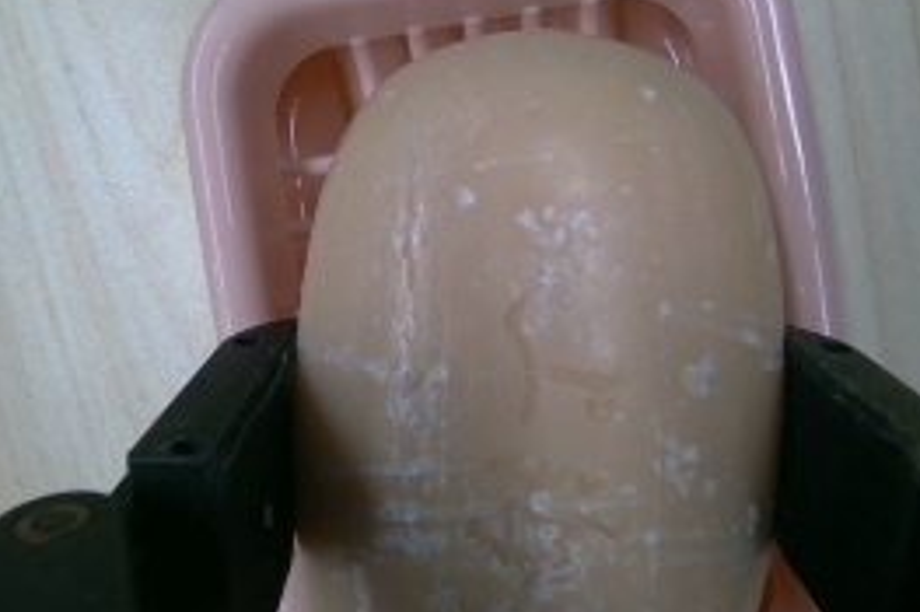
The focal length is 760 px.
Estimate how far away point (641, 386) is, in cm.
7.2
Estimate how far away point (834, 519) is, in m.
0.076
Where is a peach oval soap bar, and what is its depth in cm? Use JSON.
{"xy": [543, 299], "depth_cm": 7.2}
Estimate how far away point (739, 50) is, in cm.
10.3
